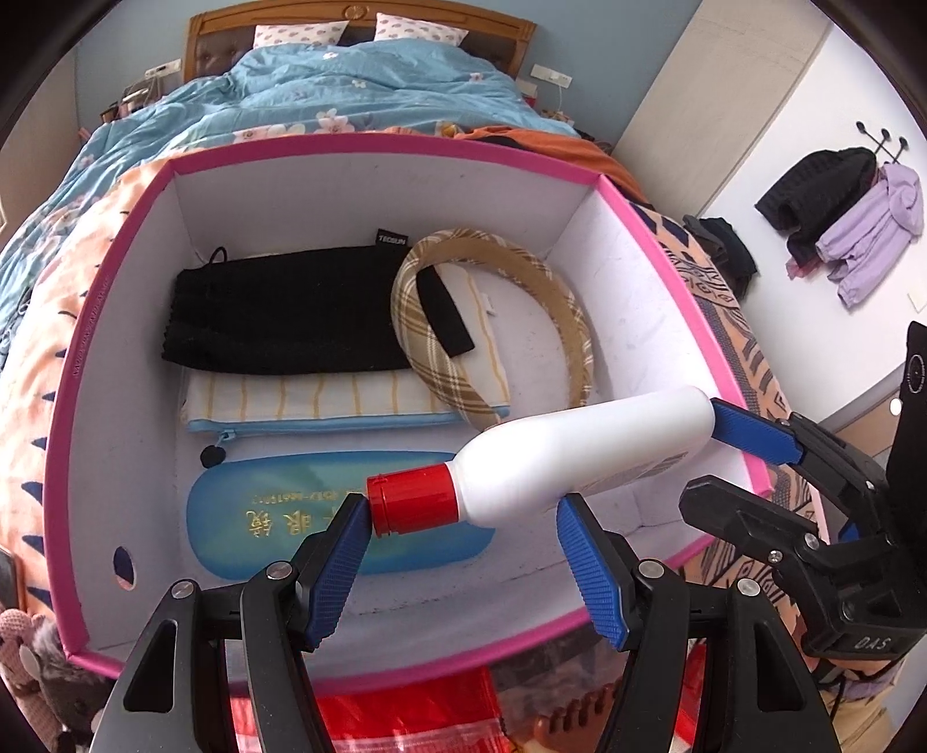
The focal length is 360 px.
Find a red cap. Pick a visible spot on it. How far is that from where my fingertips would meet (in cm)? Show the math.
Where the fingertips would meet: at (465, 502), depth ~ 13.1 cm
Red cap: at (413, 499), depth ~ 11.4 cm
Forward = object depth - fingertip depth = 11.4 - 13.1 = -1.7 cm
Right of the fingertips ~ -1.7 cm
Down from the fingertips ~ -0.5 cm
Distance = sqrt(forward**2 + right**2 + down**2) = sqrt((-1.7)**2 + (-1.7)**2 + (-0.5)**2) = 2.5 cm
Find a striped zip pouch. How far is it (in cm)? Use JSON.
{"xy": [325, 400], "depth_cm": 17.5}
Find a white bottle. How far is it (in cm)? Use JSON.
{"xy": [586, 452], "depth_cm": 11.8}
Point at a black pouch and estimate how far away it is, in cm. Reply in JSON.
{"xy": [290, 307], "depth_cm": 17.5}
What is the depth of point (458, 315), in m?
0.217
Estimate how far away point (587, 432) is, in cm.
12.0
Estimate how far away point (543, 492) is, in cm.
11.6
